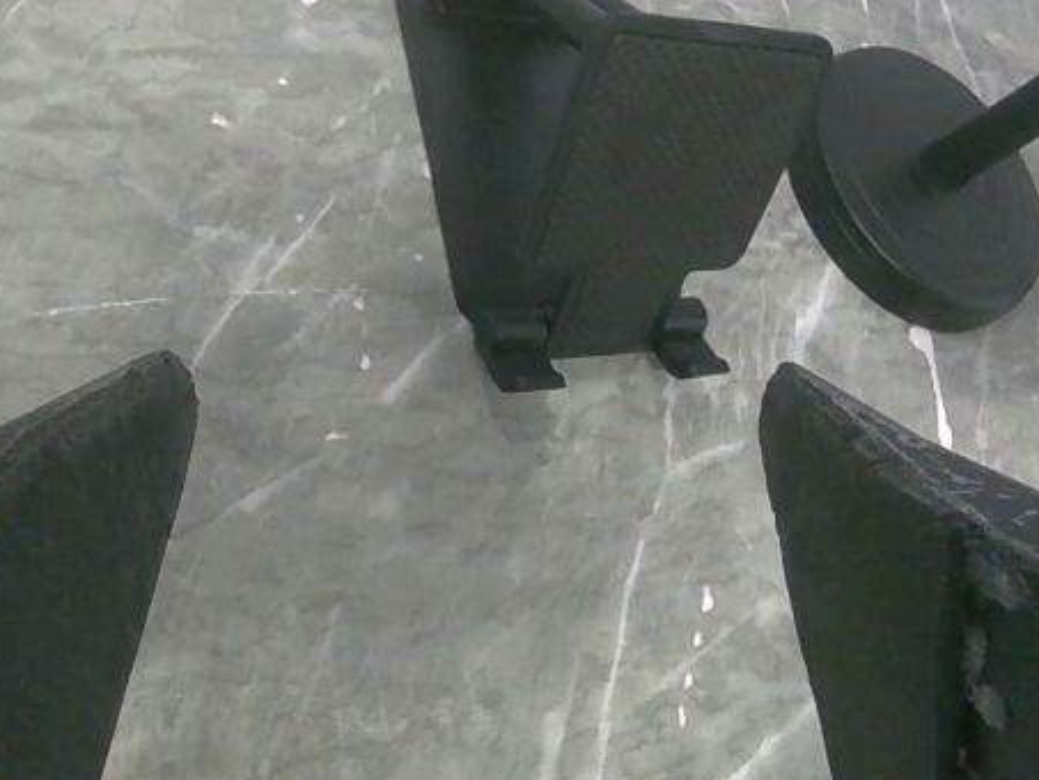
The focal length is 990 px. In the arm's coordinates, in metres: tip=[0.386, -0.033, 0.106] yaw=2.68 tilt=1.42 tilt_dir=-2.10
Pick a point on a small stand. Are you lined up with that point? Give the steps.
Small stand: pixel (613, 118)
Where the gripper would land if lowered vertically: (311, 529)
Offset right in the image ~ 0.041 m
Offset up in the image ~ 0.079 m
Image right, in the arm's axes = (cos(yaw), sin(yaw)) = (cos(2.68), sin(2.68)) = (-0.895, 0.445)
Image up, in the arm's axes = (-sin(yaw), cos(yaw)) = (-0.445, -0.895)
Move = offset right * image right + offset up * image up = 0.041 * (-0.895, 0.445) + 0.079 * (-0.445, -0.895) = (-0.072, -0.052) m
Goal = tip + move = (0.386, -0.033) + (-0.072, -0.052) = (0.314, -0.085) m
Distance to move = sqrt((-0.072)**2 + (-0.052)**2) = 0.089 m
Lined up (within 0.02 m)? 0.089 >= 0.02, so no
